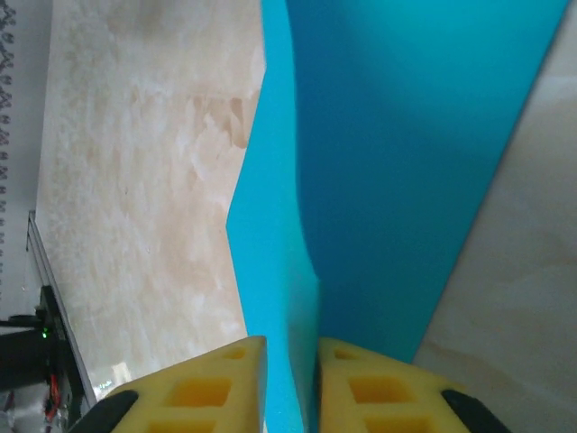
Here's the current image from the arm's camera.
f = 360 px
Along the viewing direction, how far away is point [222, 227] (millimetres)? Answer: 165mm
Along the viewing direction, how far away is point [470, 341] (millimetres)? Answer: 85mm
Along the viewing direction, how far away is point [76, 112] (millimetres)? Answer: 379mm
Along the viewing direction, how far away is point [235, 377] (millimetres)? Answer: 69mm
